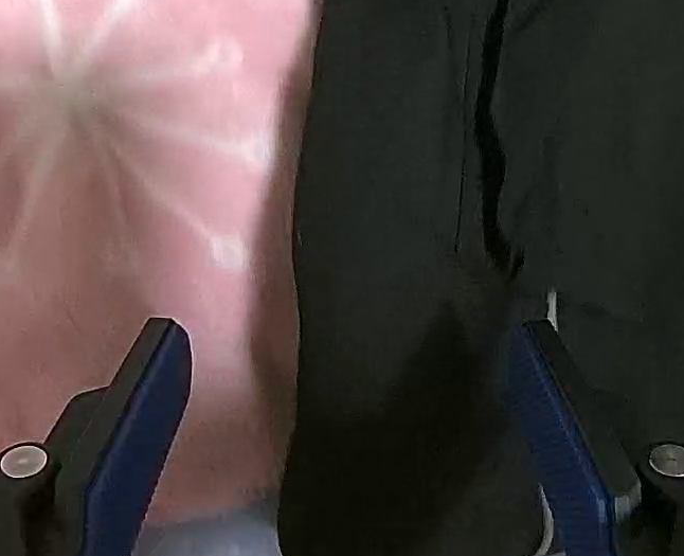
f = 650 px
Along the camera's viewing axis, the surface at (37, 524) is 7.2 cm out.
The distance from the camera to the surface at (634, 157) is 20.1 cm.
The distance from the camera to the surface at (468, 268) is 16.1 cm.
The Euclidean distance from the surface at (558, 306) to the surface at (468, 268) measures 3.9 cm.
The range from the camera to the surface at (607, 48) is 19.9 cm.
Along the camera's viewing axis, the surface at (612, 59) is 20.0 cm out.
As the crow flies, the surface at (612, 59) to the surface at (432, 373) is 12.6 cm.
